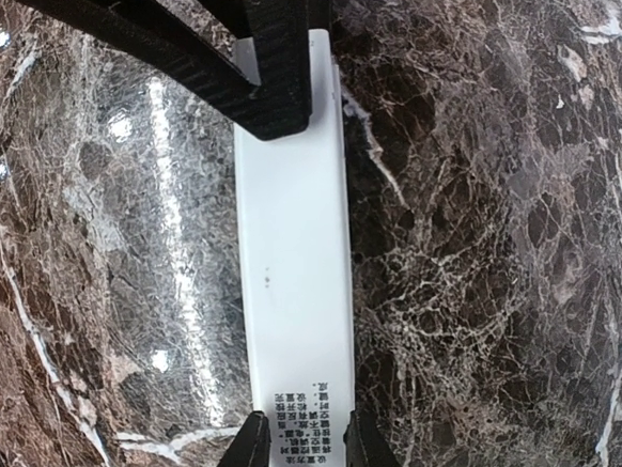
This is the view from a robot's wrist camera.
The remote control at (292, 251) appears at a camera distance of 3.8 inches.
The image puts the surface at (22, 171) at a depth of 5.2 inches.
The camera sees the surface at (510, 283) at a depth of 4.6 inches.
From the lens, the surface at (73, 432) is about 5.1 inches away.
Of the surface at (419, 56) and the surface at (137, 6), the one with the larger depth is the surface at (419, 56).
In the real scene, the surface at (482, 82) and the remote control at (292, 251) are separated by 3.7 inches, point to point.
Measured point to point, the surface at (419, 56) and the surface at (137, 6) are 3.8 inches apart.
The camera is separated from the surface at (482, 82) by 4.6 inches.
